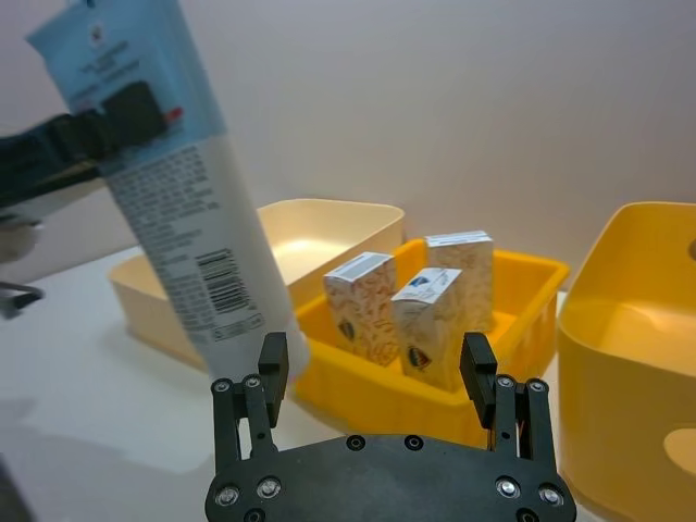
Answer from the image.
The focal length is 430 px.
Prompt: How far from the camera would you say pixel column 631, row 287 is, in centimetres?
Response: approx. 44.7 cm

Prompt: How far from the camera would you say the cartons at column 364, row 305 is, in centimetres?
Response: approx. 36.5 cm

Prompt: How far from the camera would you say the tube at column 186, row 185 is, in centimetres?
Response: approx. 16.3 cm

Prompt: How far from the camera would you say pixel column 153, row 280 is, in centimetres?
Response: approx. 55.9 cm

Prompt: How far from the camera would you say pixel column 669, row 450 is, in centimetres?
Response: approx. 21.1 cm

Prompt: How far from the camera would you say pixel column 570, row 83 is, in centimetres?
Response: approx. 42.9 cm

